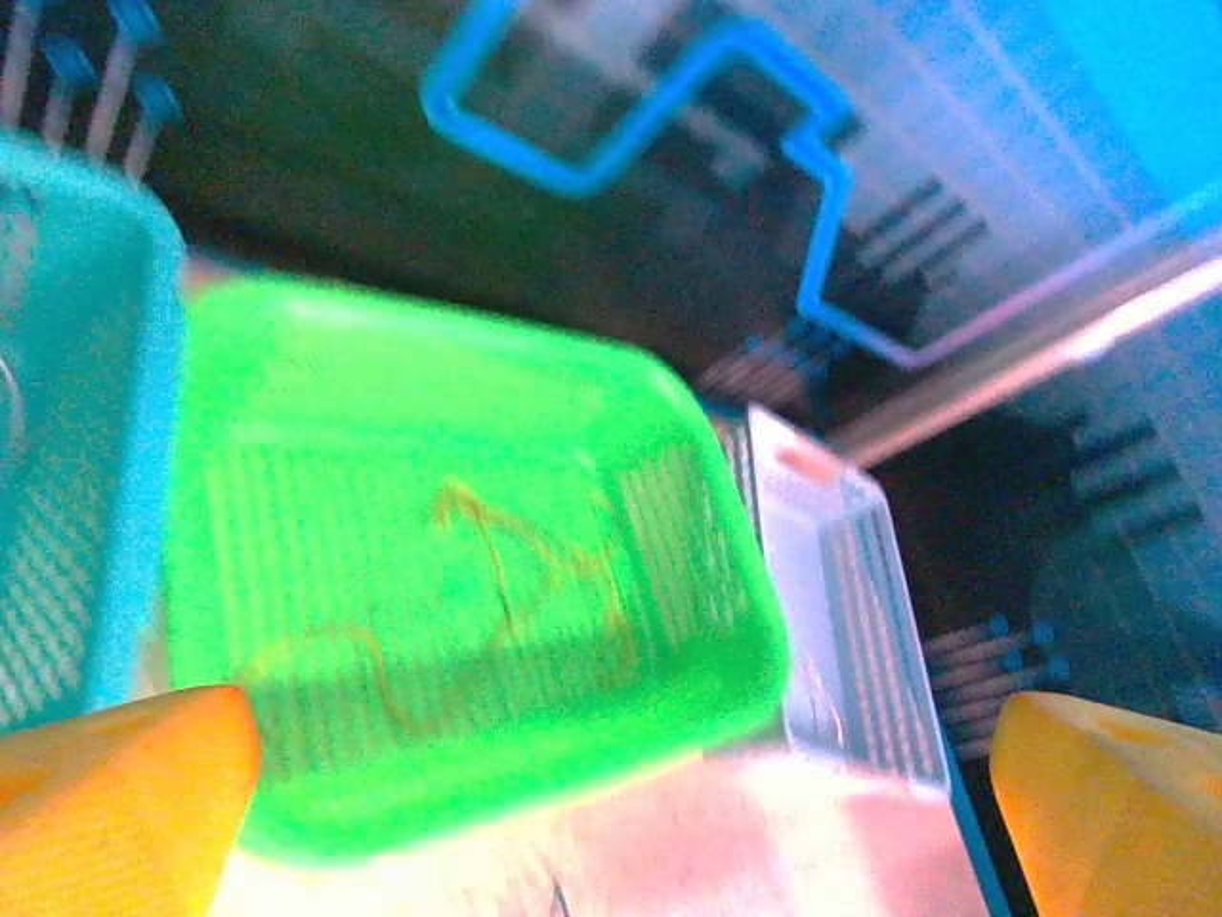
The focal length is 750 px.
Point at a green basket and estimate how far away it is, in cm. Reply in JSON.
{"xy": [464, 553], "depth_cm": 47.4}
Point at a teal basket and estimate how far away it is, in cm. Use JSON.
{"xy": [90, 249], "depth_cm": 32.2}
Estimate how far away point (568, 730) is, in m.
0.432
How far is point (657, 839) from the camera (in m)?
0.481
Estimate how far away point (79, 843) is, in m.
0.065
